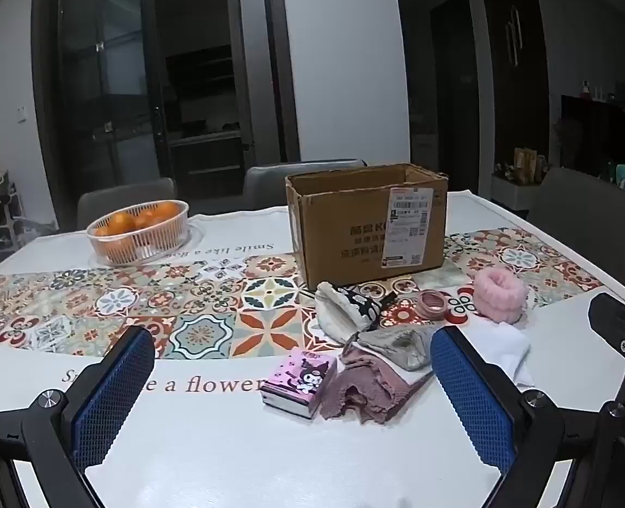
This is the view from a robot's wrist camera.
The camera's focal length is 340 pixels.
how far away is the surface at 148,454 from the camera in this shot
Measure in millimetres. About 249 millimetres.
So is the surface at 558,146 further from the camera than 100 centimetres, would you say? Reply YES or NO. YES
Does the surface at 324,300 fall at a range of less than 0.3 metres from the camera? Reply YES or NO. NO
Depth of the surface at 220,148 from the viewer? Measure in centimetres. The camera is 336.3 centimetres from the surface at 220,148.
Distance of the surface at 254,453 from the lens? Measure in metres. I'd say 0.260 metres.
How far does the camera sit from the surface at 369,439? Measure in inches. Looks like 10.5 inches.
